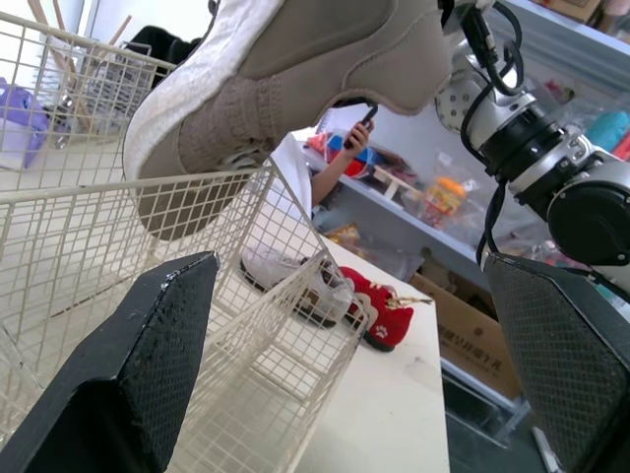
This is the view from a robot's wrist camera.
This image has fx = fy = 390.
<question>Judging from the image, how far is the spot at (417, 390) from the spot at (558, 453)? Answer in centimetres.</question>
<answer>Approximately 46.2 centimetres.</answer>
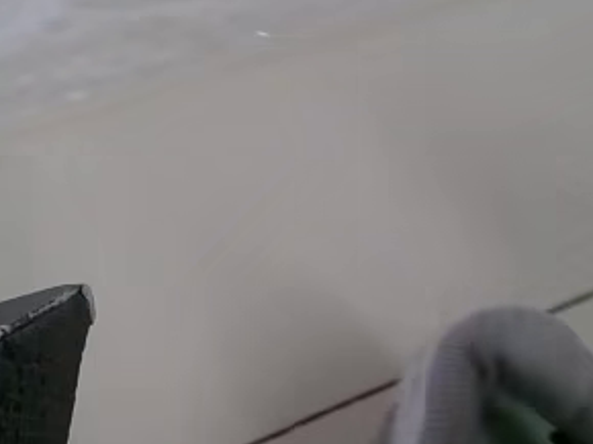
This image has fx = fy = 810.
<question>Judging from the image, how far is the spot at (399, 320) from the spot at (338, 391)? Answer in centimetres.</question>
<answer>Approximately 2.5 centimetres.</answer>
